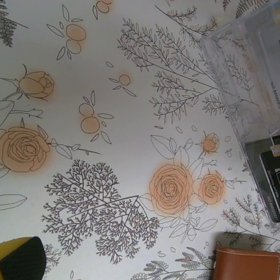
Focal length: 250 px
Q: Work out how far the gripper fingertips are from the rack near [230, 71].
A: ~0.195 m.
